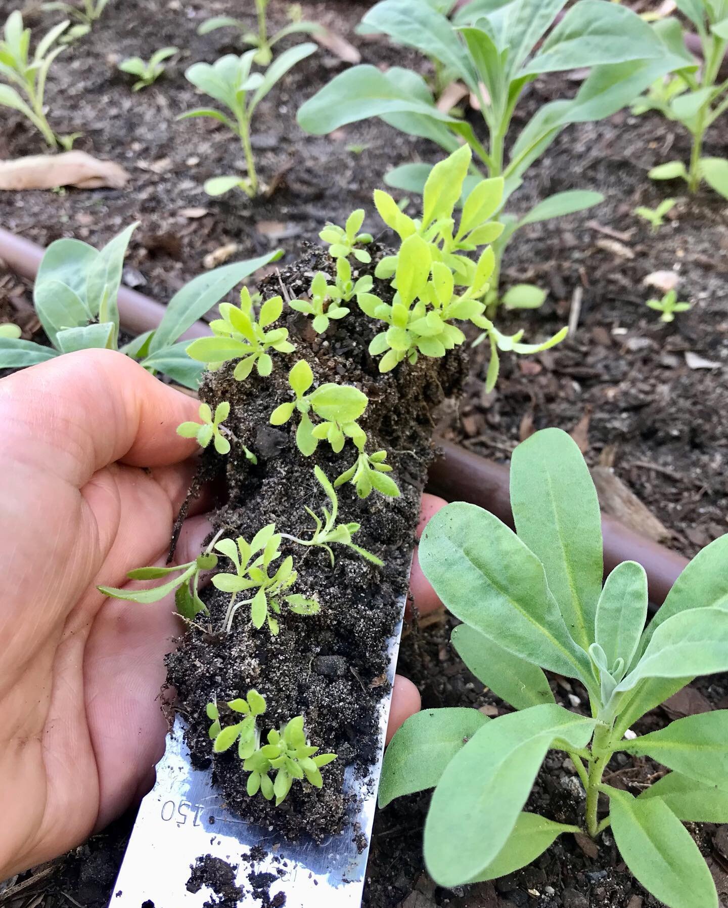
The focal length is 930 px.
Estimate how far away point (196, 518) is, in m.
0.221
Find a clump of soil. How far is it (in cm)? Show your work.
Position in the image: (345, 592)
Endpoints: (277, 828), (377, 252)
Size in pixels = sqrt((377 - 277)^2 + (828 - 252)^2) = 585 px
Real size ≈ 12.0 cm
Depth = focal length * real size / size in pixels = 930 * 12.0 / 585 = 19.1 cm
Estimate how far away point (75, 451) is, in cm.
18.8
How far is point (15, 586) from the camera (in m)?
0.172
